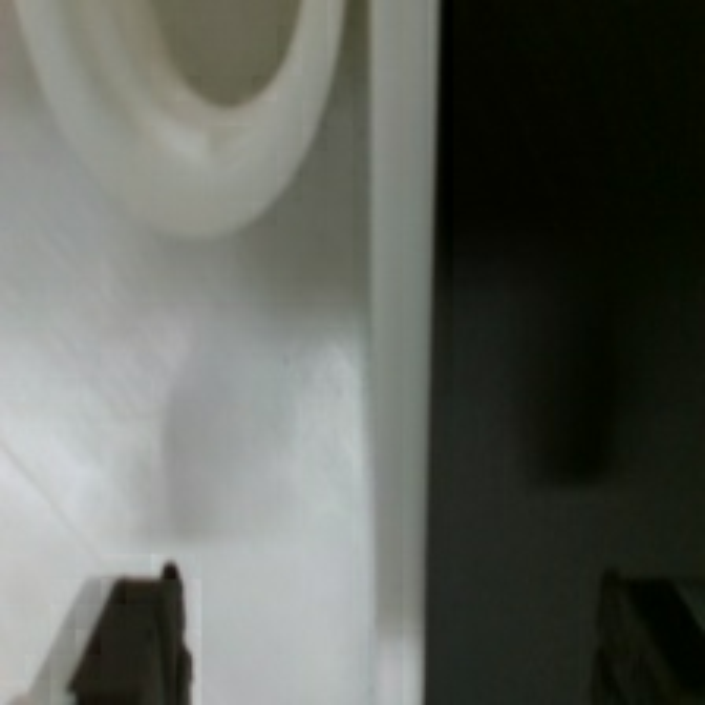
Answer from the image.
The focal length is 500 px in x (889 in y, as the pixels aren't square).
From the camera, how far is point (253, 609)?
I'd estimate 11.4 cm.
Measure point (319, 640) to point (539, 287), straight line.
About 6.6 cm, straight-line.
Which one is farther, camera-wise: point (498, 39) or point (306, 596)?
Point (306, 596) lies farther out.
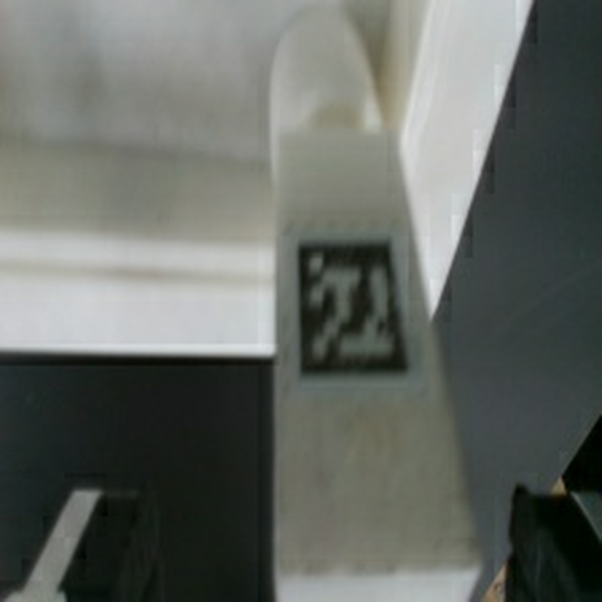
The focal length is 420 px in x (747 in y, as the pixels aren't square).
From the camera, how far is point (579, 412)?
I'd estimate 24.8 cm.
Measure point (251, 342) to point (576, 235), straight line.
About 14.4 cm, straight-line.
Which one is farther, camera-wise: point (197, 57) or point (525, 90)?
Point (525, 90) lies farther out.
